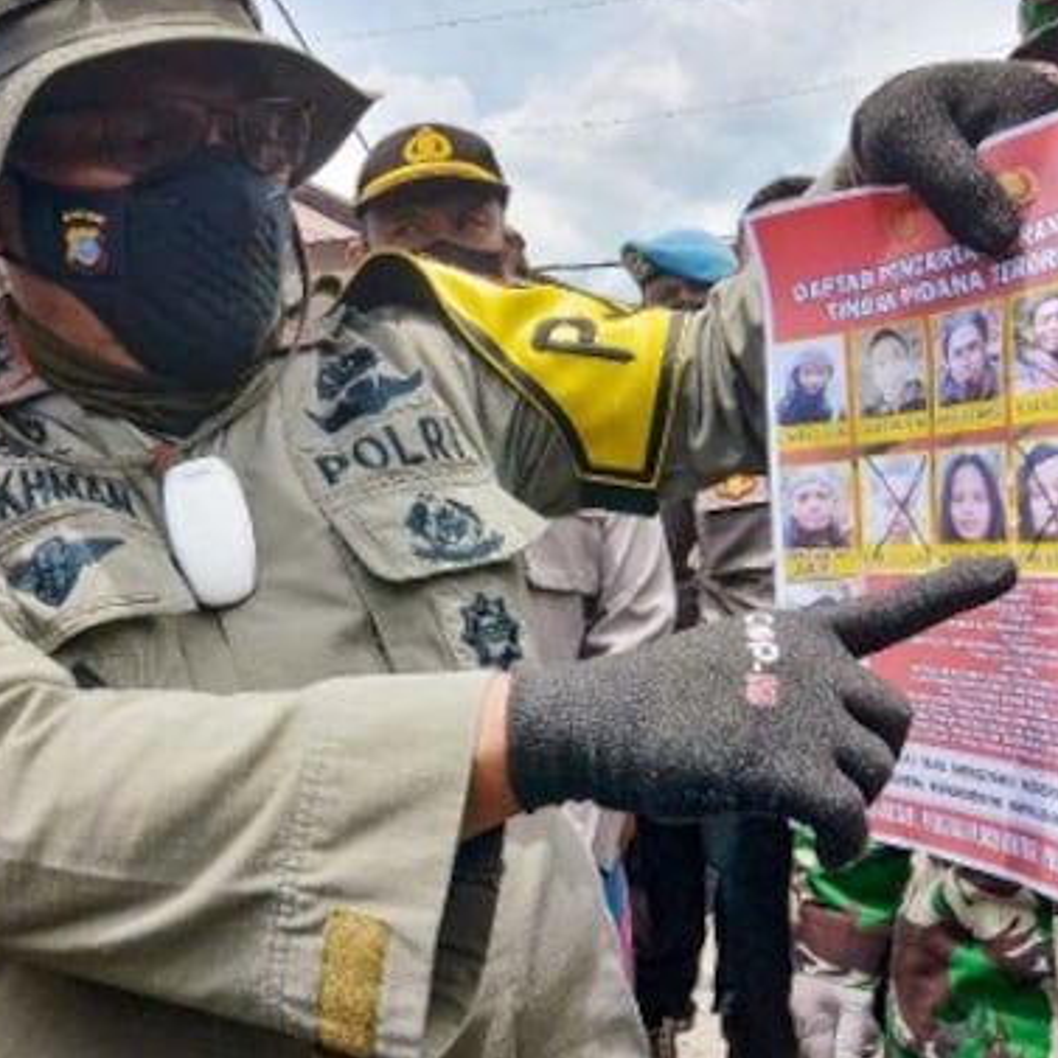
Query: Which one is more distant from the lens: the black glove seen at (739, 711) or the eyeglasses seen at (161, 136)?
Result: eyeglasses
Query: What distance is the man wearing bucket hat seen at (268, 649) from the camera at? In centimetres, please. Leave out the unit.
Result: 89.1
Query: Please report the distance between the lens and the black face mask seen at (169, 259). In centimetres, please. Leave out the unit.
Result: 94.8
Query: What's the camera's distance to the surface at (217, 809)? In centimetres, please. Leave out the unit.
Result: 69.5
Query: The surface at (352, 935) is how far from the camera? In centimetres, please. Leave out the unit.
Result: 68.8
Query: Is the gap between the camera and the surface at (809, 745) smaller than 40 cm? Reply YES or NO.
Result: NO
